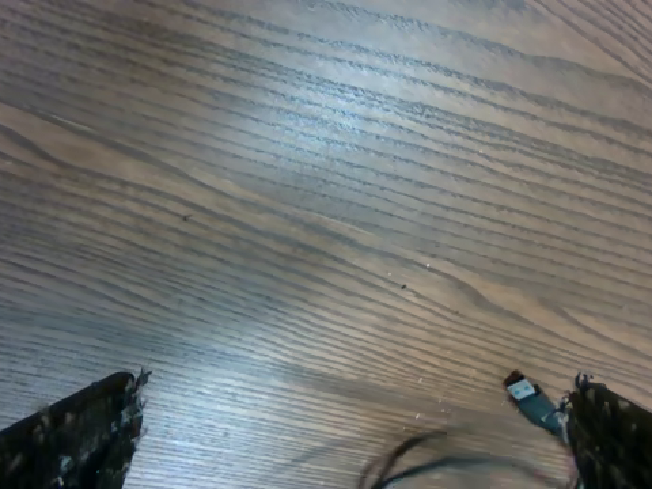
Depth-wise, which is further back, the spot at column 275, row 313 or the small connector near column 520, row 389?
=> I'd go with the small connector near column 520, row 389.
Distance between the small connector near column 520, row 389 and the spot at column 275, row 313 please
Answer in millimeters.
=> 152 millimetres
is the spot at column 88, row 141 closer than 80 millimetres to the camera
=> No
Quick one: depth of the spot at column 370, row 406 (millimeters)?
=> Approximately 228 millimetres.
How much is the distance from the spot at column 88, row 141 to the spot at column 110, row 171 (millimeters)?
=> Approximately 12 millimetres.
What's the z-distance of the spot at column 368, row 265 from the camera (millimeters)?
=> The spot at column 368, row 265 sits about 204 millimetres away.
please estimate depth for the spot at column 106, row 309
Answer in millimeters.
=> Close to 187 millimetres.
Let me know the depth of the spot at column 6, row 421. Answer in millimeters.
=> The depth is 192 millimetres.
